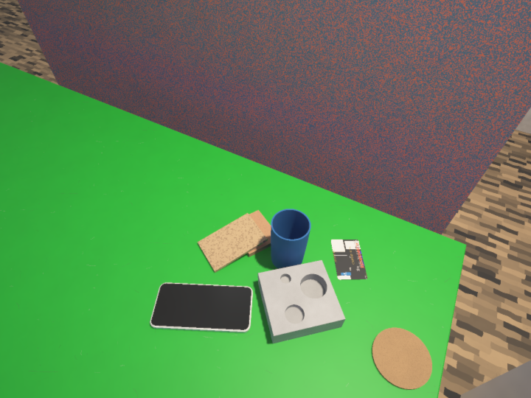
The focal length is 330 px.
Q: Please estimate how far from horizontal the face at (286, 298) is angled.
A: ~0°
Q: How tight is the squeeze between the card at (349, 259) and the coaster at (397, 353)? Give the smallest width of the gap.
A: ~9 cm
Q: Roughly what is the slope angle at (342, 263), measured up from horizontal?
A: ~0°
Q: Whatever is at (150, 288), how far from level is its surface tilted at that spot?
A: ~0°
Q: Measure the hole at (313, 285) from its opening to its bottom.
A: ~2 cm
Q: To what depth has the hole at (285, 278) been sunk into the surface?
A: ~1 cm
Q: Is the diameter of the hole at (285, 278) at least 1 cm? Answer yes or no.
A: yes
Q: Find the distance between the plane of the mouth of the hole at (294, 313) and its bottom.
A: ~1 cm
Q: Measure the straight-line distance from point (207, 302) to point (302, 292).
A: ~16 cm
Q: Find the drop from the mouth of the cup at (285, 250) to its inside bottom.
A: ~10 cm
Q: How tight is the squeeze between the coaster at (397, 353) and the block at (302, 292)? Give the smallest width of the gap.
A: ~5 cm
